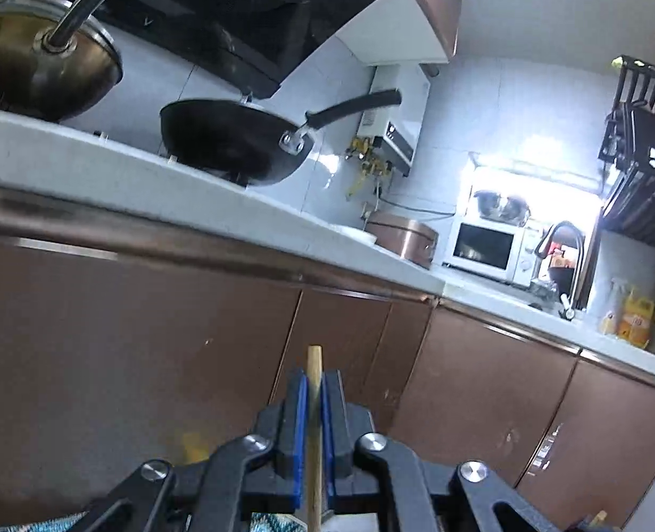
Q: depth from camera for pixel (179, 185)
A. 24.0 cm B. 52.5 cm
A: A. 24.0 cm
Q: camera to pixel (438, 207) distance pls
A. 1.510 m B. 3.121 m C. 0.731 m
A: A. 1.510 m
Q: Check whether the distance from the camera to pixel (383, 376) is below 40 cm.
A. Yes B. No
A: B. No
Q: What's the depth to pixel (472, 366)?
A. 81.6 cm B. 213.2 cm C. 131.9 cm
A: A. 81.6 cm
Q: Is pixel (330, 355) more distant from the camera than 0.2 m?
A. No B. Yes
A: B. Yes
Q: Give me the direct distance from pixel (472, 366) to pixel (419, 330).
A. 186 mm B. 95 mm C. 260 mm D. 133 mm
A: A. 186 mm
